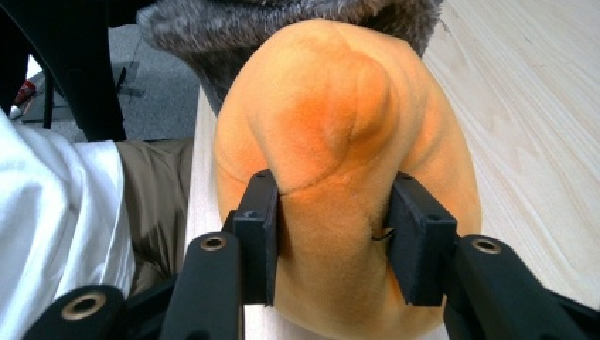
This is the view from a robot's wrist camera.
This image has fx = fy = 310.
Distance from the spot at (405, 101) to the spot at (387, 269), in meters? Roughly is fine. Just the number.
0.05
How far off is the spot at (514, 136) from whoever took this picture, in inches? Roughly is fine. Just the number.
10
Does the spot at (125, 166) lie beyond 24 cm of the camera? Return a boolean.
True
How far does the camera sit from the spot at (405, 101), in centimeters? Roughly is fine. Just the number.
9
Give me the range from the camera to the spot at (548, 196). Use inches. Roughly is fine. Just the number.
8
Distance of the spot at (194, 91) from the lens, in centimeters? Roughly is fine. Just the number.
128
